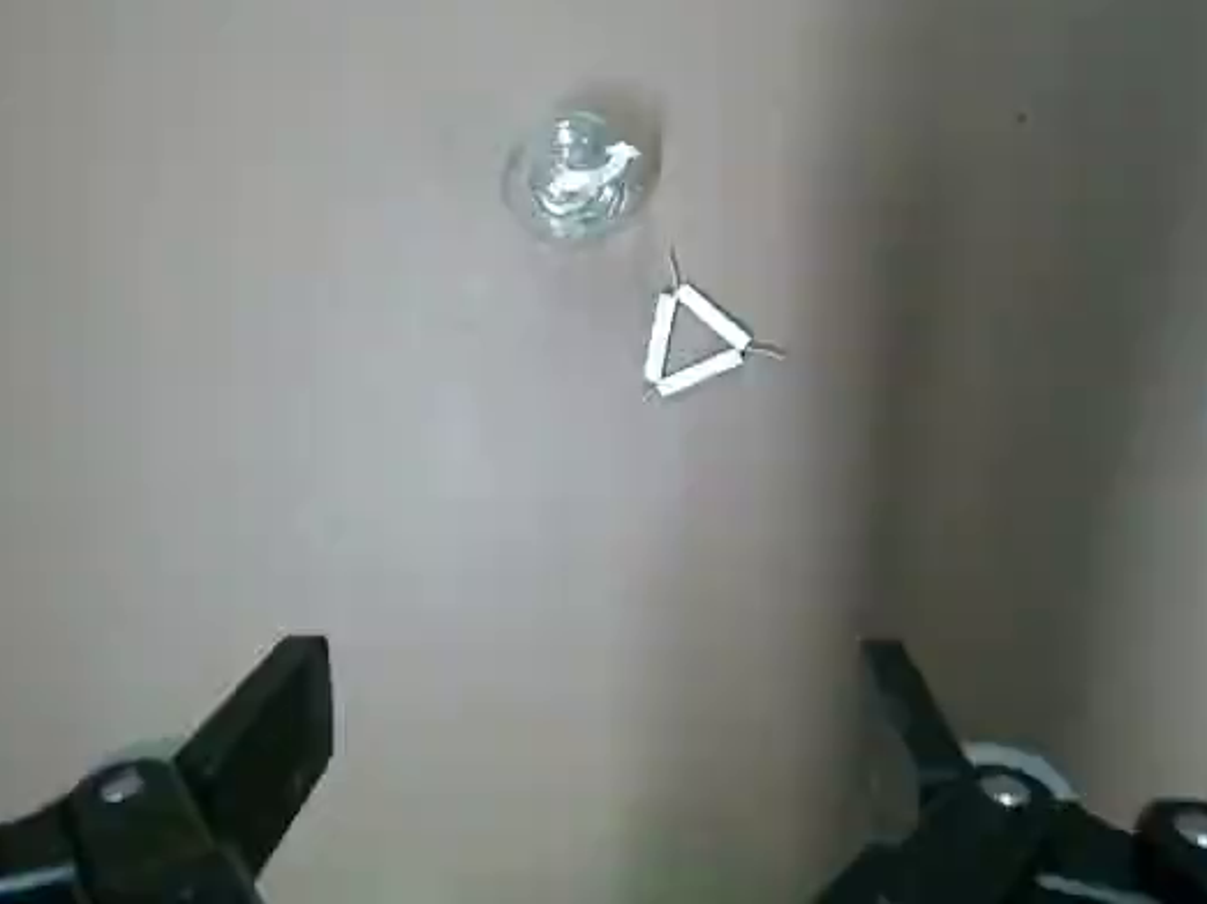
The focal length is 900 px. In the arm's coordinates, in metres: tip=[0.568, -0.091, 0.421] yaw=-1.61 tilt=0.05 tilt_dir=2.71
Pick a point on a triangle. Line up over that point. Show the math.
Triangle: at (667, 338)
Going straight down, the gripper lands at: (657, 327)
Error right in the picture ≈ 0.006 m
Error up in the picture ≈ -0.008 m
Picture right, in the arm's axes = (cos(yaw), sin(yaw)) = (cos(-1.61), sin(-1.61)) = (-0.039, -0.999)
Picture up, in the arm's axes = (-sin(yaw), cos(yaw)) = (0.999, -0.039)
Move = error right × picture right + error up × picture up = 0.006 × (-0.039, -0.999) + (-0.008) × (0.999, -0.039) = (-0.008, -0.006) m
Target = tip + move = (0.568, -0.091) + (-0.008, -0.006) = (0.560, -0.097) m
Length of the move = √((-0.008)² + (-0.006)²) = 0.010 m
Lined up already (within 0.02 m)? 0.010 < 0.02, so yes
